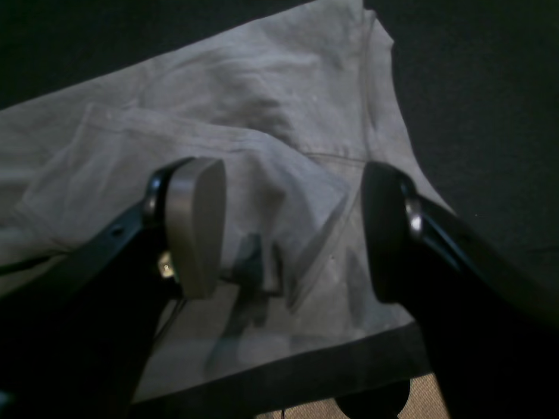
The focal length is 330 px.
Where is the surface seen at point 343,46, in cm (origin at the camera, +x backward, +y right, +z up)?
(-22.5, 4.5, 11.3)

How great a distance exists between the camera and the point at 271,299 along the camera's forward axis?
20.6cm

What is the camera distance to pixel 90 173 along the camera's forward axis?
207 mm

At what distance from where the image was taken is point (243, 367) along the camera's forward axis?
0.203 metres

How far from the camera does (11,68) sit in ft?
0.741

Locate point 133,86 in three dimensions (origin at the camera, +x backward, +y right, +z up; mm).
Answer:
(-223, -99, 83)

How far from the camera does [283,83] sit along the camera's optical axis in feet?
0.718

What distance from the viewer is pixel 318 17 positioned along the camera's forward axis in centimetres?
22.8

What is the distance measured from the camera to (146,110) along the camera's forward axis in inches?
8.46

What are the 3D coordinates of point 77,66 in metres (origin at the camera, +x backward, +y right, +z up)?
(-0.226, -0.138, 0.097)

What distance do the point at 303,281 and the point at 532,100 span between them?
0.673 feet

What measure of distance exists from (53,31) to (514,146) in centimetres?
32.8

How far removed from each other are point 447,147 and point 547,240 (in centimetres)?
9.2

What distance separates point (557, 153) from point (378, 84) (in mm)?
133

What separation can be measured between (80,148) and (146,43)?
0.278 ft

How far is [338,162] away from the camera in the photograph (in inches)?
7.87

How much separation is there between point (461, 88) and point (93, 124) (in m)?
0.250

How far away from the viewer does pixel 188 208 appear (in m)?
0.083
